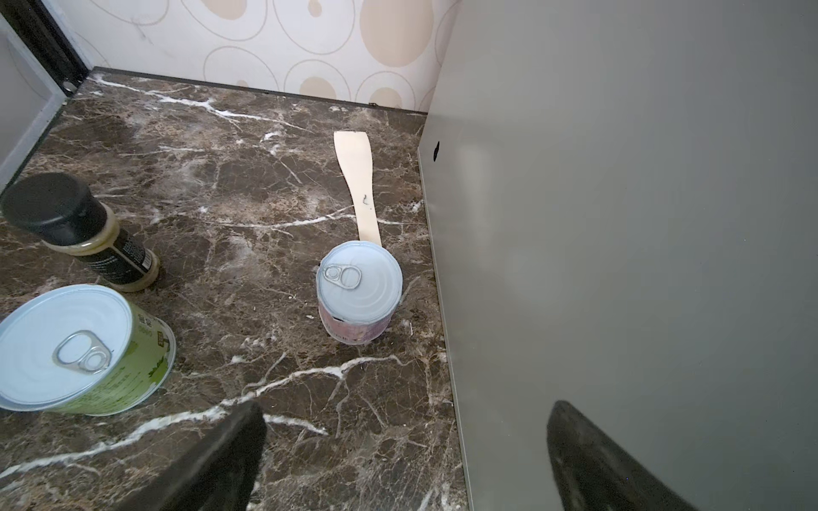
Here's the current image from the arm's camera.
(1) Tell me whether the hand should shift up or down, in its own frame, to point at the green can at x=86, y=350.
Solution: Down
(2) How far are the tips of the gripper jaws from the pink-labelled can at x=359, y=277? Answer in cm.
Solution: 16.5cm
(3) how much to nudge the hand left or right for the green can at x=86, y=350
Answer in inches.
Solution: Left: 8.1in
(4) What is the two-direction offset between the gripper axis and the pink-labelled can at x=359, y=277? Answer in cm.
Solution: Left: 3.7cm, down: 4.1cm
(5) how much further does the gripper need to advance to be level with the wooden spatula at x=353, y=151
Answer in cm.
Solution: 35.8cm
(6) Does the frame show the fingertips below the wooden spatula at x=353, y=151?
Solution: Yes
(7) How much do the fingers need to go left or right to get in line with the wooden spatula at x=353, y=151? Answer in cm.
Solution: Left: 6.6cm
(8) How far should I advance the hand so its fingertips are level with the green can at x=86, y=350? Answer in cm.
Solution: 8.2cm
